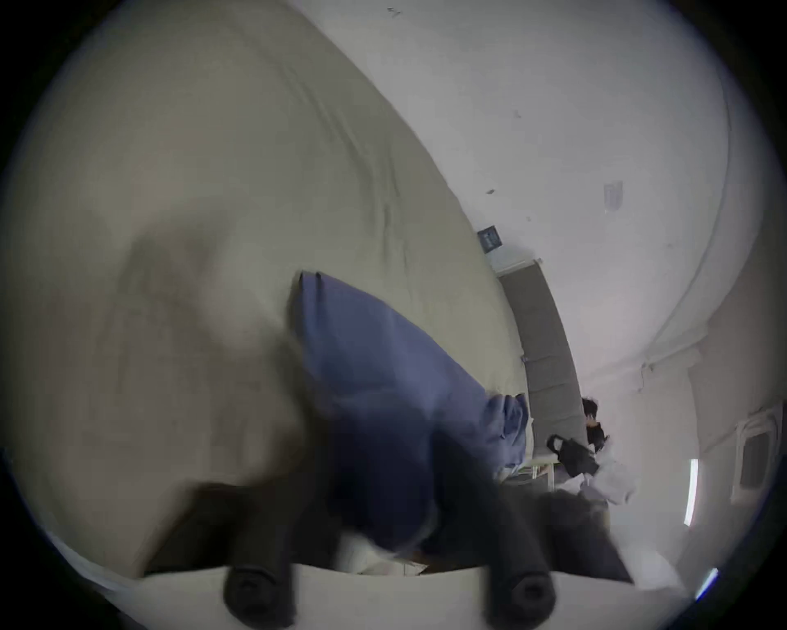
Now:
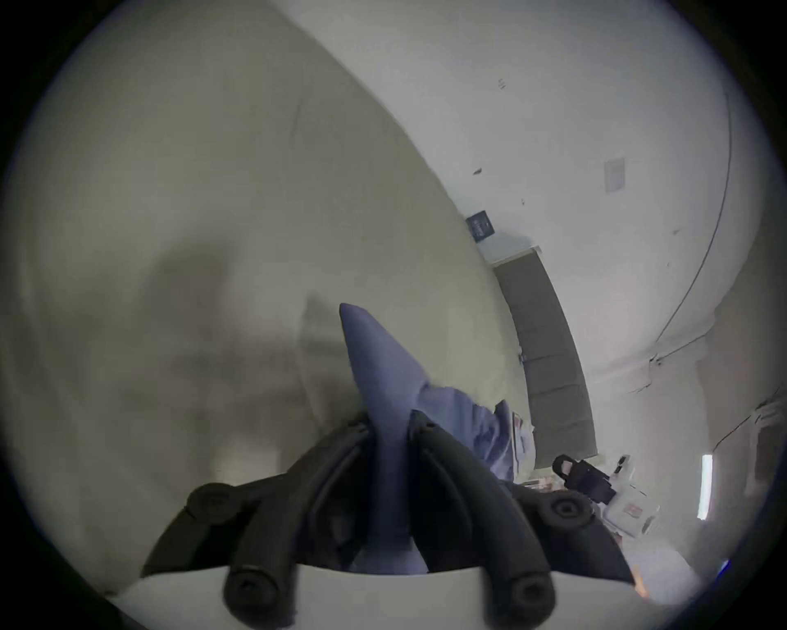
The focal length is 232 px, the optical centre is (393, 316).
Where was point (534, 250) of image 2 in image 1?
[536, 262]
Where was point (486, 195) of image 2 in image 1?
[496, 211]
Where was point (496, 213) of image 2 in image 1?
[504, 229]
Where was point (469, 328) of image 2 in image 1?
[490, 335]
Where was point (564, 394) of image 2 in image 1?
[559, 391]
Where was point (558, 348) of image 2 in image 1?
[555, 351]
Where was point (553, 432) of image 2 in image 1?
[549, 424]
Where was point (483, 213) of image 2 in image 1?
[493, 228]
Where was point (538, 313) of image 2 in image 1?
[538, 320]
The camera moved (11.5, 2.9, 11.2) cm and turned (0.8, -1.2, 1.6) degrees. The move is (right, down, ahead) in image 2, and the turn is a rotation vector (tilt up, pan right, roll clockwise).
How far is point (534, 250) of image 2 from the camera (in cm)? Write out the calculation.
In image 1: (536, 262)
Lens distortion: too large to triangulate
Depth by eye ~ 120.0 cm
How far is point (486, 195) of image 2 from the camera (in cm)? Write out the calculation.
In image 1: (496, 211)
Lens distortion: too large to triangulate
Depth by eye ~ 101.4 cm
